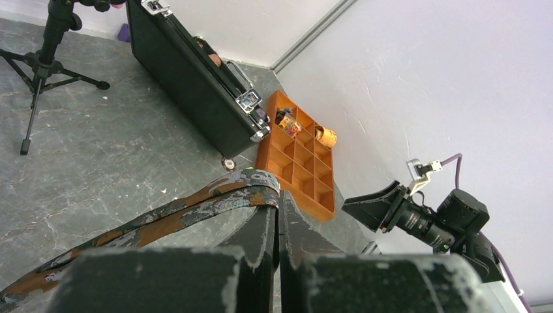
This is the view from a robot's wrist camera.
Q1. Tell me the distance from the viewpoint to the point at (287, 236). Round it.
A1. 8 centimeters

Q2. distance from camera to the point at (36, 109)? Round it.
A2. 42 centimeters

Q3. Straight-line distance, the point at (292, 214) to the point at (287, 236)? Round it.
A3. 2 centimeters

Q4. At what distance from the camera does the point at (182, 117) appear? Round it.
A4. 62 centimeters

Q5. If I'm looking through this camera, how far away is the point at (489, 191)? Round it.
A5. 76 centimeters

Q6. How much is the distance from the point at (489, 191) to the point at (36, 109)? Round it.
A6. 101 centimeters

Q7. distance from camera to the point at (496, 136)? Round it.
A7. 74 centimeters

Q8. What's farther from the viewpoint: the point at (292, 214) or the point at (449, 106)?
A8. the point at (449, 106)

